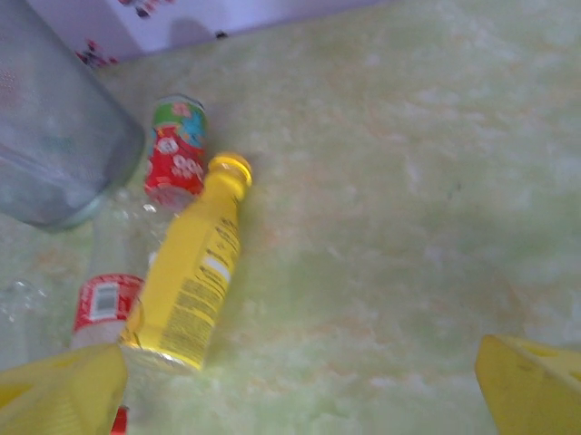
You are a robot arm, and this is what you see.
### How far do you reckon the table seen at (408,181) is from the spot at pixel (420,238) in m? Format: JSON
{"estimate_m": 0.058}

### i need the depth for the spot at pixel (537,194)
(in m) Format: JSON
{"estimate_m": 0.263}

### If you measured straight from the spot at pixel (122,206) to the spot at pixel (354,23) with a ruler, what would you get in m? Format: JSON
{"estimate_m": 0.387}

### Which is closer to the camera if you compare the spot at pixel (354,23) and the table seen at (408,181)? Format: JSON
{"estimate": "table seen at (408,181)"}

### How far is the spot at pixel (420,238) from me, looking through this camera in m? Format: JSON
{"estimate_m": 0.282}

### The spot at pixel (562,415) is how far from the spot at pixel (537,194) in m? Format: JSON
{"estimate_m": 0.246}

